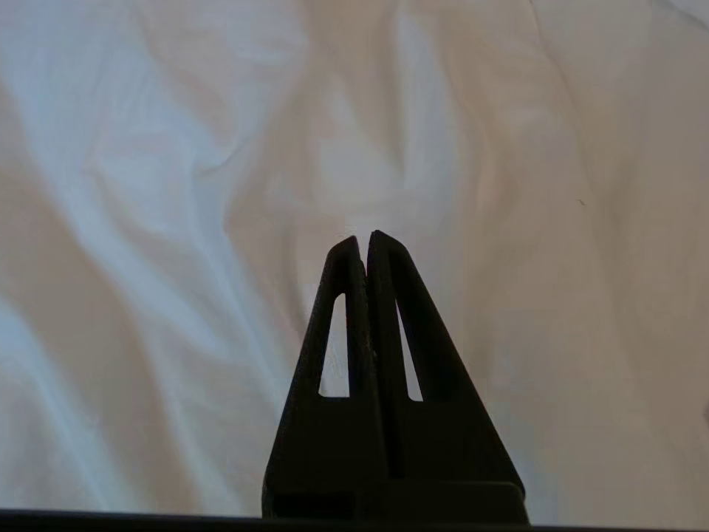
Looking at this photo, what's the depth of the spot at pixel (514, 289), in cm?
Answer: It's 24.4cm away.
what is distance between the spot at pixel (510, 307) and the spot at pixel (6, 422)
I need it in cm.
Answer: Around 23.5cm.
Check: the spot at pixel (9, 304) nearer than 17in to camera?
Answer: Yes
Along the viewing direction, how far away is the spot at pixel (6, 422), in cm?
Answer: The depth is 19.4cm.
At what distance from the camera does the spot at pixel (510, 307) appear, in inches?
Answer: It's roughly 9.5in from the lens.
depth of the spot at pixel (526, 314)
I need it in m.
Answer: Roughly 0.239m from the viewpoint.
